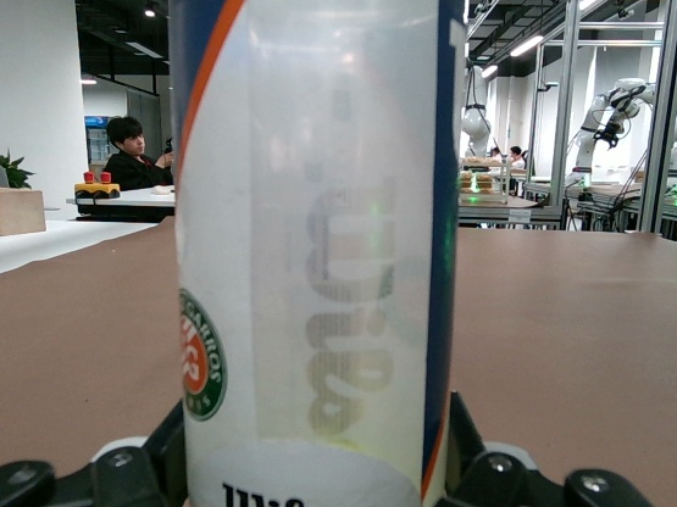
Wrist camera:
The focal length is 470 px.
Please give distance of the point at (300,4) from the point at (350,191). Use centimetres. Leave out the unit.
=> 3.6
depth of the point at (300,4)
Use centimetres. Leave out the unit.
=> 8.7
What's the camera's distance to the point at (201,16)? Use centimetres. Leave out the unit.
=> 9.3
How far is the point at (314,218) away from the point at (201,16)? Use centimetres. Leave out the unit.
=> 4.5
Of the point at (261,382) and the point at (644,315), which one is farther from the camera?
=> point at (644,315)
Between the point at (351,261) and the point at (261,382), how far is it? Use centimetres. Leave out the unit.
=> 3.3
Where along the depth axis is the point at (351,261), counting from the camera? Use centimetres. Leave out the unit.
=> 9.7
